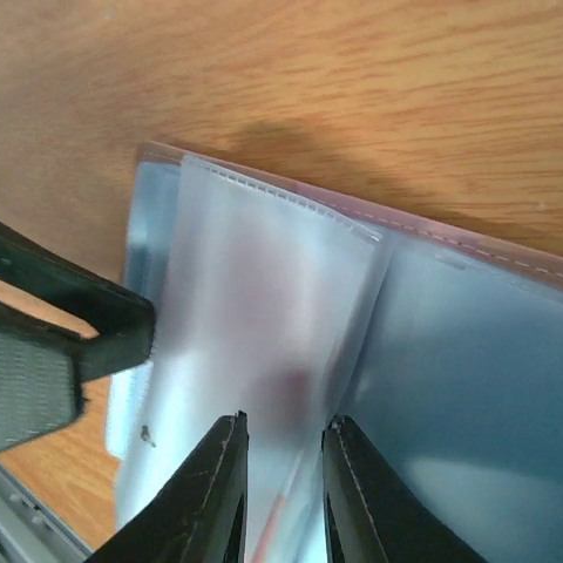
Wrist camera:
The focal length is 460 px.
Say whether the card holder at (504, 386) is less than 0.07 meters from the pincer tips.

yes

